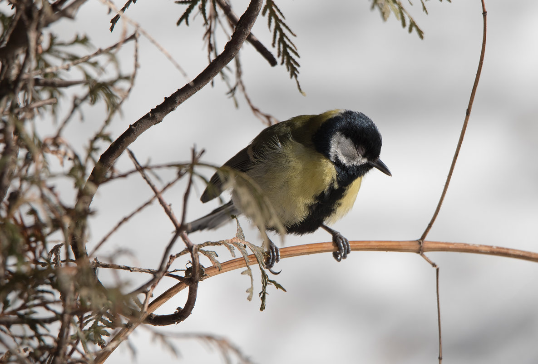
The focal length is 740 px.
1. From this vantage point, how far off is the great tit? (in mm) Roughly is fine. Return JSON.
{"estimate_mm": 368}
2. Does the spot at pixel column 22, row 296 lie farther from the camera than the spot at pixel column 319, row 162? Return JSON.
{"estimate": false}
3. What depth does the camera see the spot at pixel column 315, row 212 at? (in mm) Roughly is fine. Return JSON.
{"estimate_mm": 373}
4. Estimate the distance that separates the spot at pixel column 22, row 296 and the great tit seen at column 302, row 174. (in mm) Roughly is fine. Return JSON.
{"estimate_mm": 177}
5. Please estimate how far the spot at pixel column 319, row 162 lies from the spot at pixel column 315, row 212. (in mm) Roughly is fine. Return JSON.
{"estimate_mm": 26}
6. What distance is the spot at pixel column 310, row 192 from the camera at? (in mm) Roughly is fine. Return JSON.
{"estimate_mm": 365}
